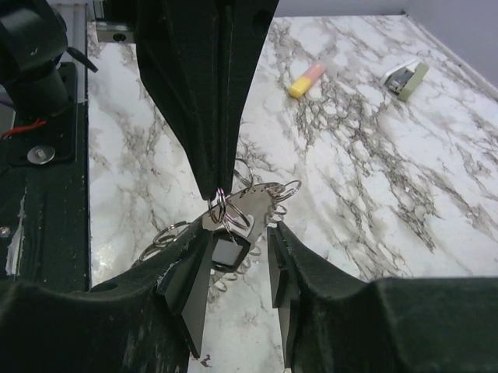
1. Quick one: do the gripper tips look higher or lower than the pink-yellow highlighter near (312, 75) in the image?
In the image, the gripper tips appear lower than the pink-yellow highlighter near (312, 75).
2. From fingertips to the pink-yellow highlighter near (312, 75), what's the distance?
I estimate 432 mm.
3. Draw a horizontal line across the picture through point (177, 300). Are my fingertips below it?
No.
